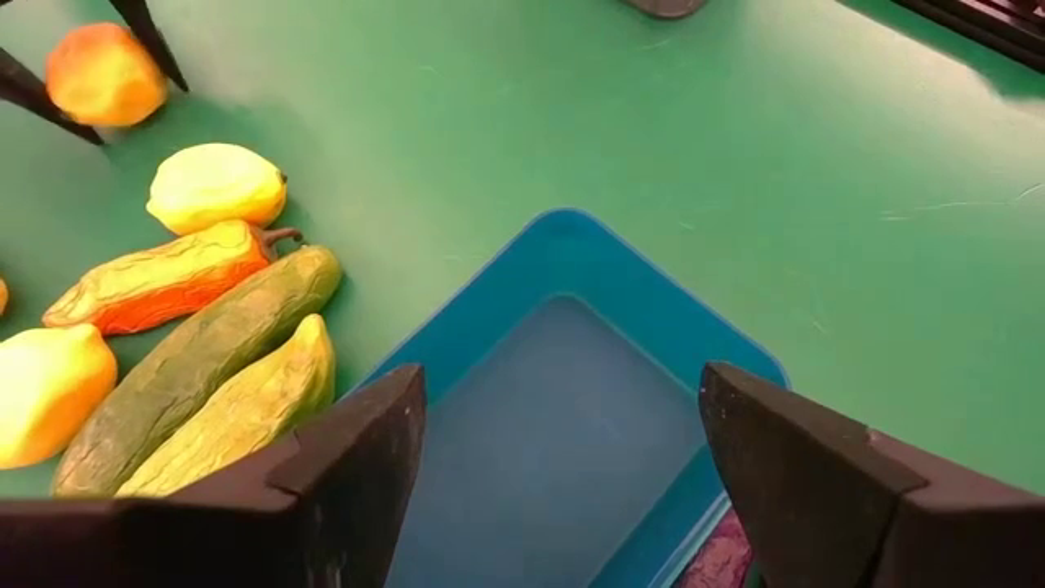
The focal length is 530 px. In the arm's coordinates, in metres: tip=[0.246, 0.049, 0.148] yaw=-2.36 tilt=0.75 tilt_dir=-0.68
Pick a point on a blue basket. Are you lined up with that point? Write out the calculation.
Blue basket: at (555, 407)
Going straight down, the gripper lands at: (575, 456)
Gap right in the image ≈ -0.009 m
Gap up in the image ≈ 0.024 m
Image right, in the arm's axes = (cos(yaw), sin(yaw)) = (cos(-2.36), sin(-2.36)) = (-0.710, -0.704)
Image up, in the arm's axes = (-sin(yaw), cos(yaw)) = (0.704, -0.710)
Move = gap right × image right + gap up × image up = -0.009 × (-0.710, -0.704) + 0.024 × (0.704, -0.710) = (0.023, -0.011) m
Goal = tip + move = (0.246, 0.049) + (0.023, -0.011) = (0.269, 0.038) m
Length of the move = √(0.023² + (-0.011)²) = 0.025 m
Lined up (within 0.02 m)? 0.025 ≥ 0.02, so no
